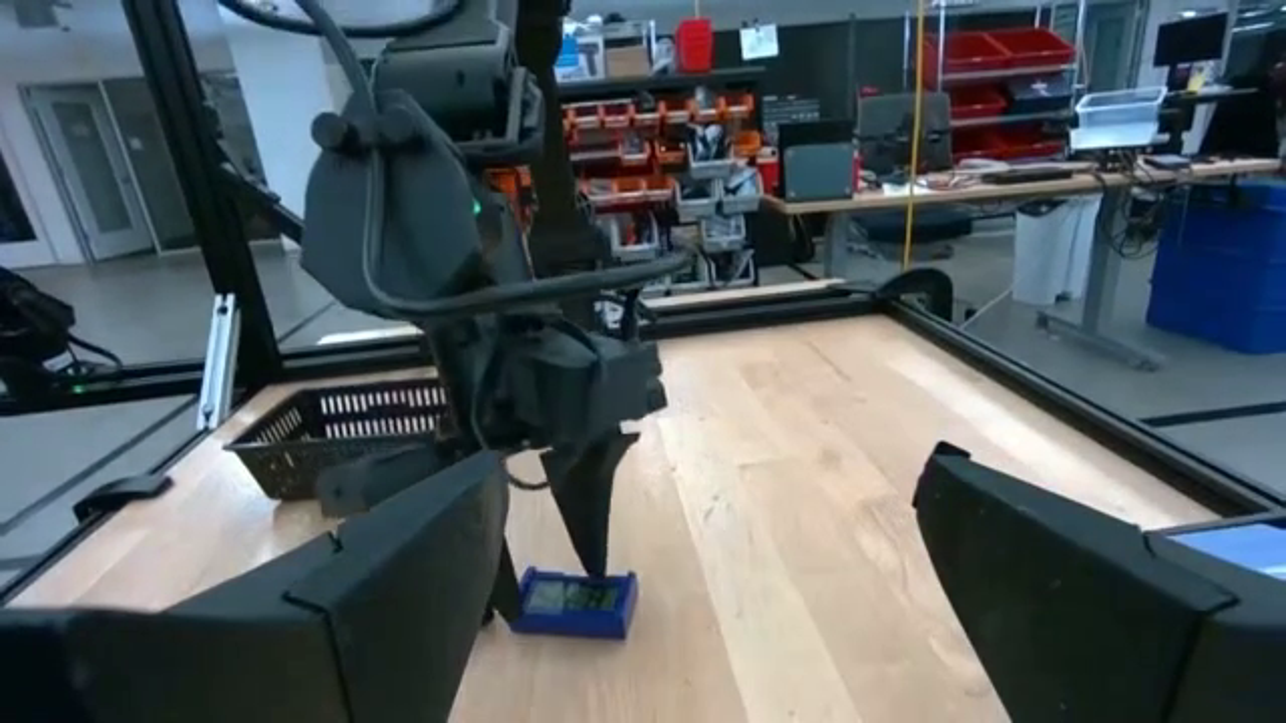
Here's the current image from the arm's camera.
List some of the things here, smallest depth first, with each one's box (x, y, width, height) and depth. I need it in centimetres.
wooden desk: [16, 315, 1196, 408]; 40.9 cm
red storage bin: [675, 18, 38, 54]; 212.8 cm
white plastic basket: [699, 215, 46, 38]; 231.5 cm
blue plastic bin: [1147, 181, 139, 172]; 255.1 cm
black office chair: [856, 92, 117, 167]; 272.0 cm
wooden desk: [766, 159, 516, 213]; 280.4 cm
white trash can: [1013, 195, 88, 110]; 311.3 cm
black computer monitor: [1153, 12, 75, 54]; 367.0 cm
red storage bin: [920, 32, 89, 54]; 390.8 cm
red storage bin: [948, 86, 61, 34]; 400.4 cm
red storage bin: [989, 28, 86, 40]; 403.4 cm

